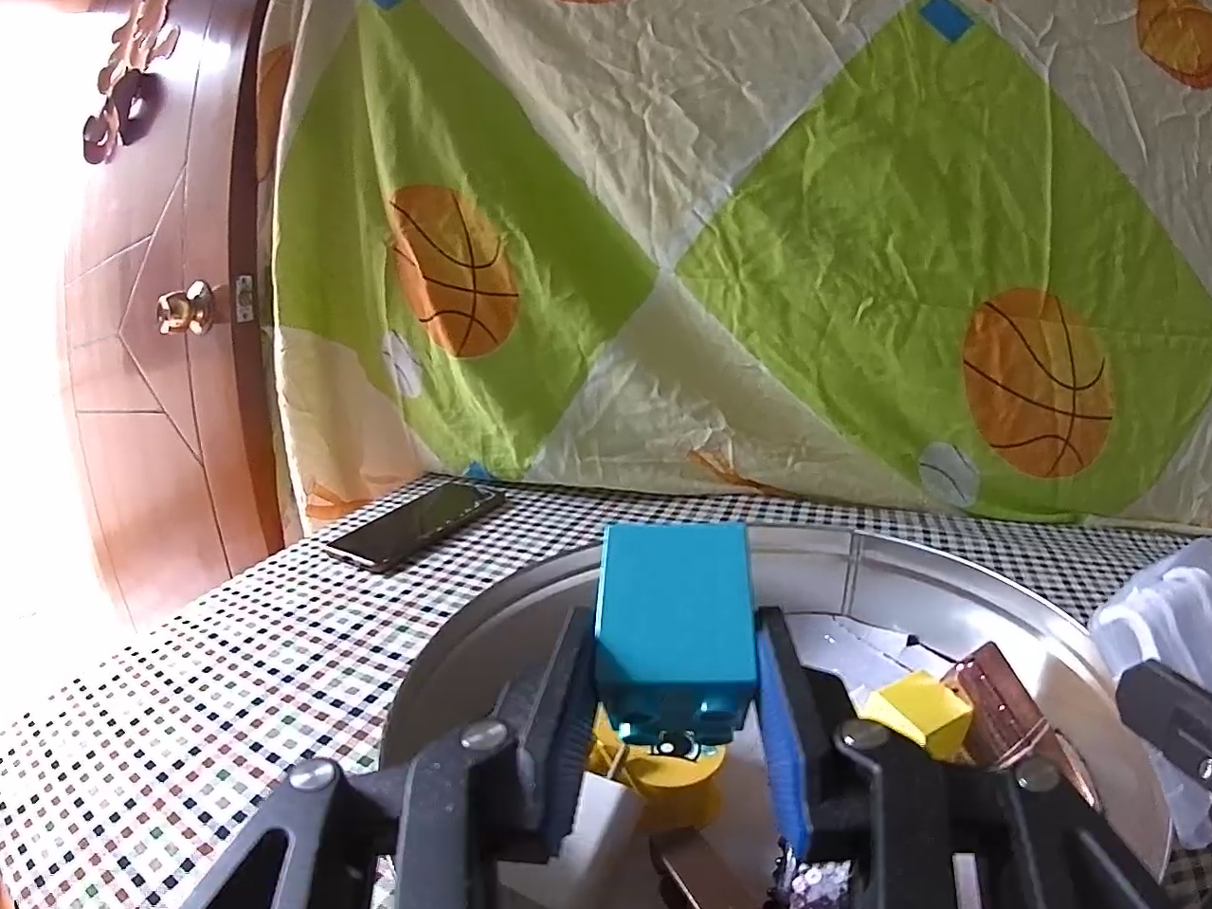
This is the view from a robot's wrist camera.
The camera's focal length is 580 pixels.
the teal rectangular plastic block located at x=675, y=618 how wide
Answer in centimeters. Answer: 3.1 cm.
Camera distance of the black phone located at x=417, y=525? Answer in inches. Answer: 17.0 in.
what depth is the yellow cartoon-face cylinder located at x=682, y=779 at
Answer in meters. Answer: 0.171 m.
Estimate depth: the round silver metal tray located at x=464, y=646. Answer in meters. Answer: 0.215 m.
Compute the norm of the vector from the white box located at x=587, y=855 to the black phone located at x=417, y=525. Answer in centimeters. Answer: 35.0 cm.
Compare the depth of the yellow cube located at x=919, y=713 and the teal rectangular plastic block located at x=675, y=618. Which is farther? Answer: The yellow cube.
